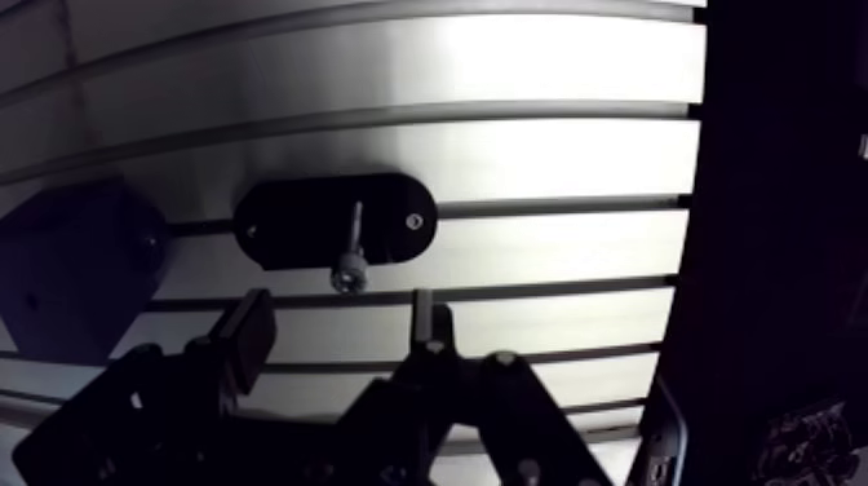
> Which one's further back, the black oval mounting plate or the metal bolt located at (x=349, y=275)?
the black oval mounting plate
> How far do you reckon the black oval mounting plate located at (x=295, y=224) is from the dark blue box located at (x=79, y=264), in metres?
0.112 m
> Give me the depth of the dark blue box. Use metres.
0.196 m
